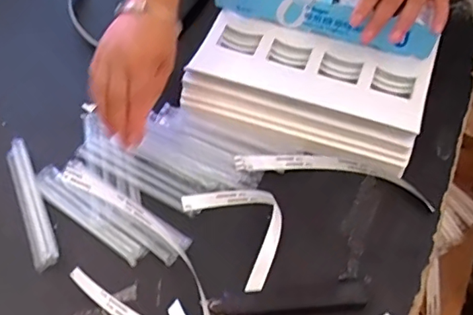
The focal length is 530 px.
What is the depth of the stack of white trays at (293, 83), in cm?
62.3
